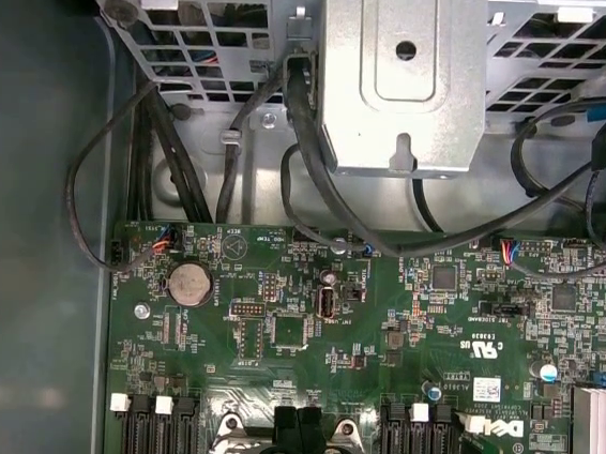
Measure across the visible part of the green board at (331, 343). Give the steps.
Real span ≈ 23.0 cm
Edges: (111, 308), (581, 384)
Span in pixels = sqrt((581 - 111)^2 + (384 - 308)^2) = 476 px
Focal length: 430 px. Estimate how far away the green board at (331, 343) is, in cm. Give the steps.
Depth = focal length * real span / span in pixels = 430 * 23.0 / 476 = 20.8 cm
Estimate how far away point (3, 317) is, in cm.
13.3
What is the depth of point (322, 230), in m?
0.207
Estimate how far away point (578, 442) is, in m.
0.196
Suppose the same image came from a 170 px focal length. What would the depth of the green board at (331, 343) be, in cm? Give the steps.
Depth = focal length * real span / span in pixels = 170 * 23.0 / 476 = 8.2 cm
